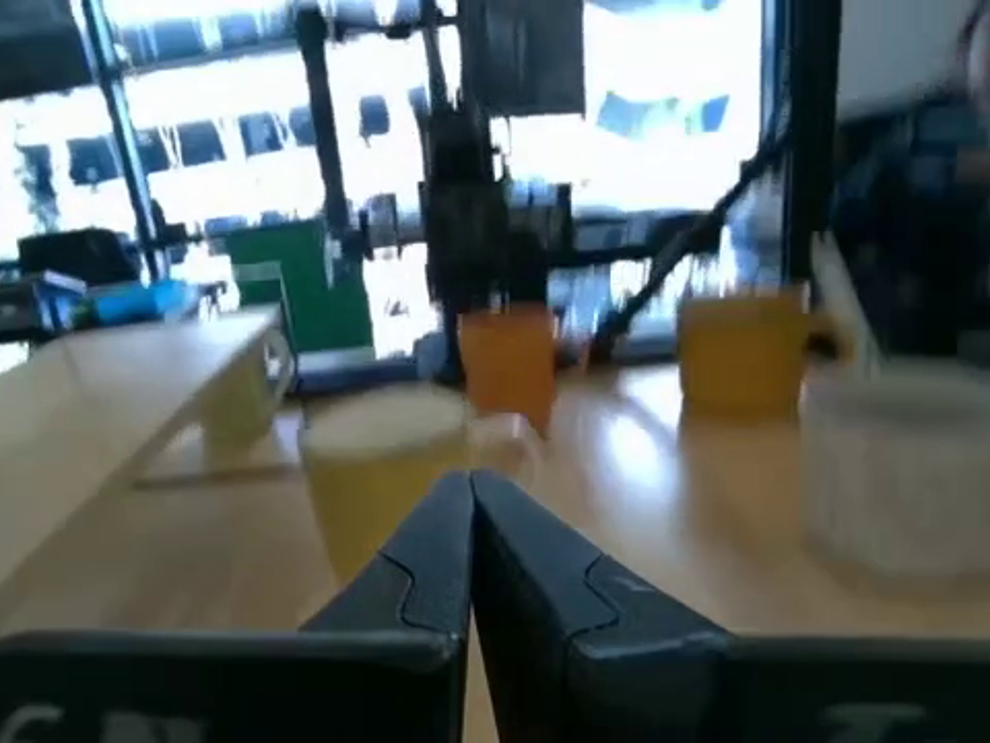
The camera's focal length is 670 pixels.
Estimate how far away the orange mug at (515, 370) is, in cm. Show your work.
Actual size ≈ 7.9 cm
Edges: (467, 373), (553, 368)
Size in the image = √((553 − 467)² + (373 − 368)²) = 86 px
Distance from the camera = focal length × actual size ÷ size in the image = 670 × 7.9 ÷ 86 = 61.5 cm
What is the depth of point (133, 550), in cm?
51.1
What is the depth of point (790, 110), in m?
0.66
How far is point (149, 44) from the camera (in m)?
3.28
